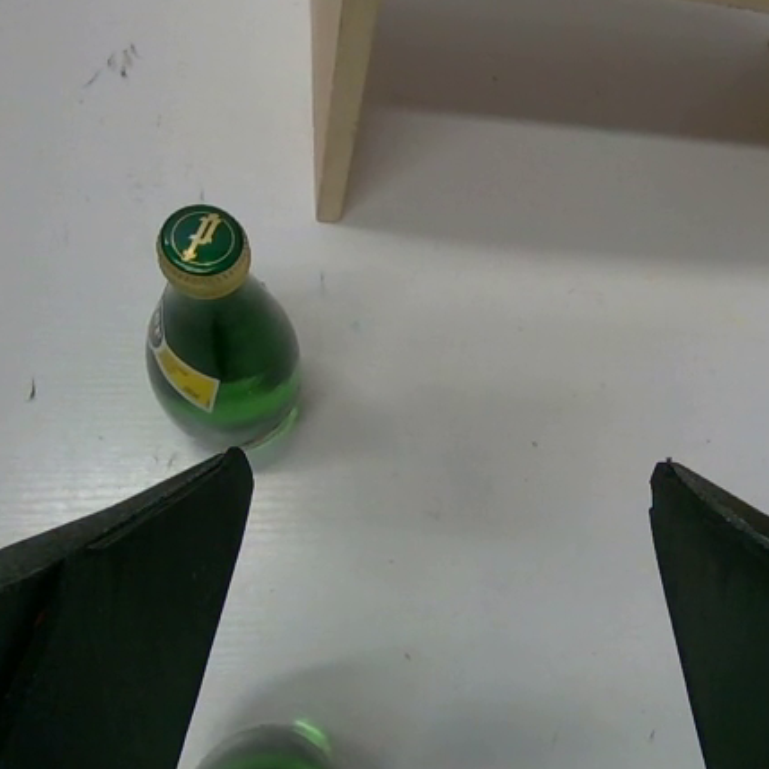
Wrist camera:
The real-world distance between the cap at column 201, row 242 and the green bottle at column 221, row 354 is approximately 2.4 inches.
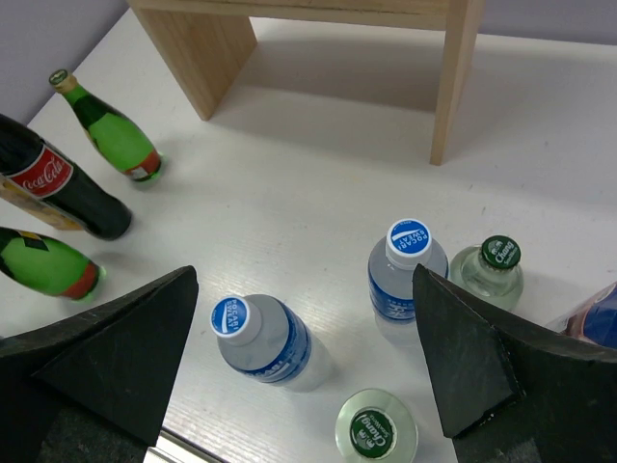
The real-world distance between the Coca-Cola bottle at column 33, row 164 and the cap at column 408, row 238 is approximately 16.5 inches.
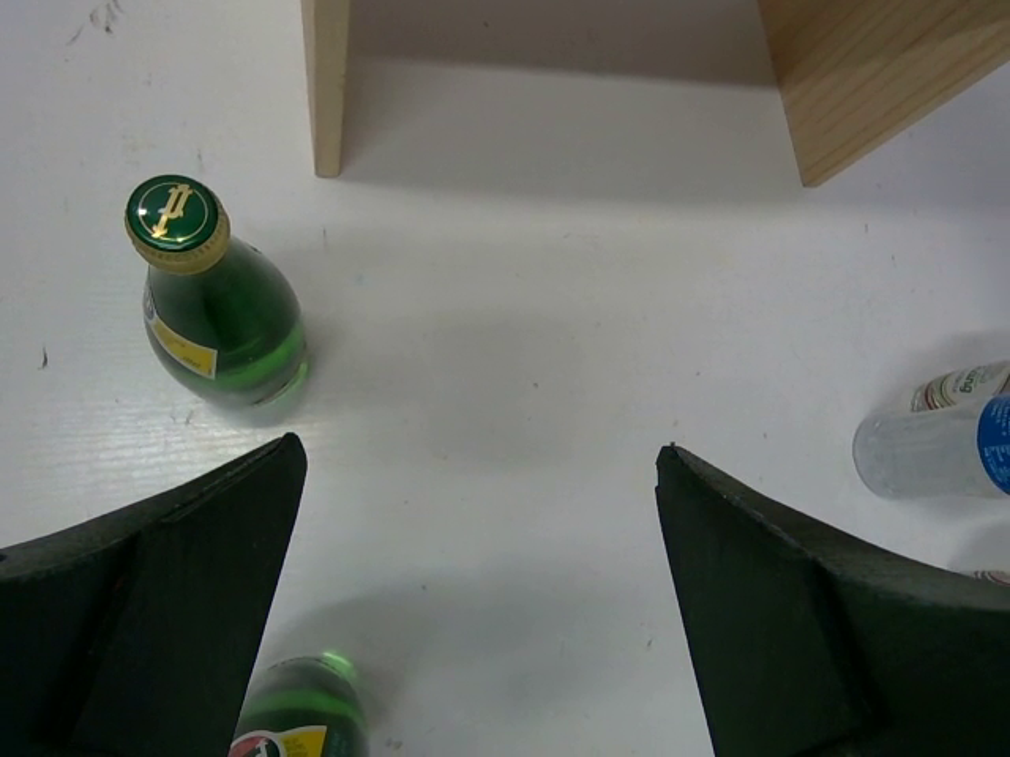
The real-world distance between the green bottle at column 223, row 316 and the cap at column 177, row 220 is approximately 2.2 inches.
